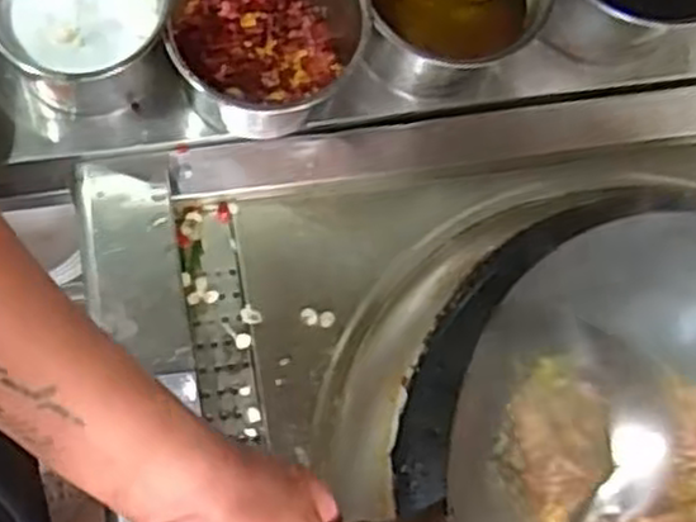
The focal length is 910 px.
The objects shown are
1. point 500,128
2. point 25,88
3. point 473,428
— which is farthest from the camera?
point 500,128

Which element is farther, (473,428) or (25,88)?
(25,88)

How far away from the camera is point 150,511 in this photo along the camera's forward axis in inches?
16.42

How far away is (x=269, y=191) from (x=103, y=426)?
1.313ft

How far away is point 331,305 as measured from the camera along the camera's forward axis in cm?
77.1

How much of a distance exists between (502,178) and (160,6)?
0.332 m

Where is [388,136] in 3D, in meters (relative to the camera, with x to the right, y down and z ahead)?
(0.031, -0.106, 0.786)

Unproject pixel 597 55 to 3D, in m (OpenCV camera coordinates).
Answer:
(0.205, -0.175, 0.813)

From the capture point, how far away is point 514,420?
2.297ft

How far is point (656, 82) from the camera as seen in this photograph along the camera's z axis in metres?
0.830

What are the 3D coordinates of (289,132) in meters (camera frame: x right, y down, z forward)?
(-0.050, -0.107, 0.755)

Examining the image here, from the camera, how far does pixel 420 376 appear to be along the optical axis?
2.271ft

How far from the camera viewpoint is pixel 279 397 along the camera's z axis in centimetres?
73.8

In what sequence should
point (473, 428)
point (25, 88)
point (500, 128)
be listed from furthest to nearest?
1. point (500, 128)
2. point (25, 88)
3. point (473, 428)

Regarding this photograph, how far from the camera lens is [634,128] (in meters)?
0.830

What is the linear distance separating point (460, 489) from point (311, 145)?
1.002ft

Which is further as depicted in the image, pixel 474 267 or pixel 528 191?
pixel 528 191

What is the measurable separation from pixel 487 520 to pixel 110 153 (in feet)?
1.305

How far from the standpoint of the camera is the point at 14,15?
67.1 cm

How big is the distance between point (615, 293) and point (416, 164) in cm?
21.1

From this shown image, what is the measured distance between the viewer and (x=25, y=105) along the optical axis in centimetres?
72.0

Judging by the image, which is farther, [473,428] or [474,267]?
[474,267]

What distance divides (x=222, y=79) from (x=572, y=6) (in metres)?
0.297
